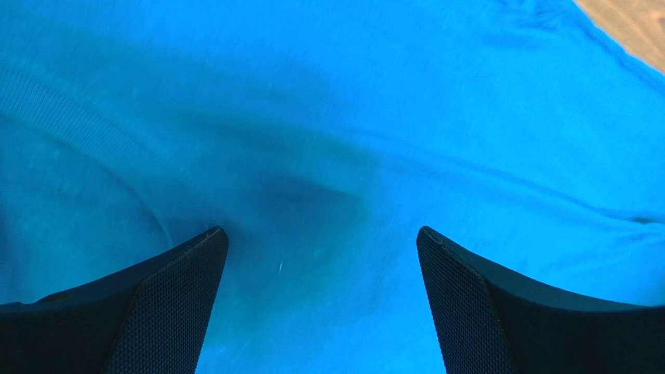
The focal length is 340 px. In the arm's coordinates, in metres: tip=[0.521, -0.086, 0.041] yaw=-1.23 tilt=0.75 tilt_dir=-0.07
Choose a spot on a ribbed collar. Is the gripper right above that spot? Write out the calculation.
Ribbed collar: at (70, 117)
Where the gripper would land: (309, 222)
Gap right in the image ≈ -0.092 m
Gap up in the image ≈ 0.052 m
Image right, in the arm's axes = (cos(yaw), sin(yaw)) = (cos(-1.23), sin(-1.23)) = (0.334, -0.942)
Image up, in the arm's axes = (-sin(yaw), cos(yaw)) = (0.942, 0.334)
Move = gap right * image right + gap up * image up = -0.092 * (0.334, -0.942) + 0.052 * (0.942, 0.334) = (0.018, 0.104) m
Target = tip + move = (0.521, -0.086) + (0.018, 0.104) = (0.539, 0.018) m
Distance to move = sqrt(0.018^2 + 0.104^2) = 0.106 m
Lined up (within 0.02 m)? 0.106 >= 0.02, so no
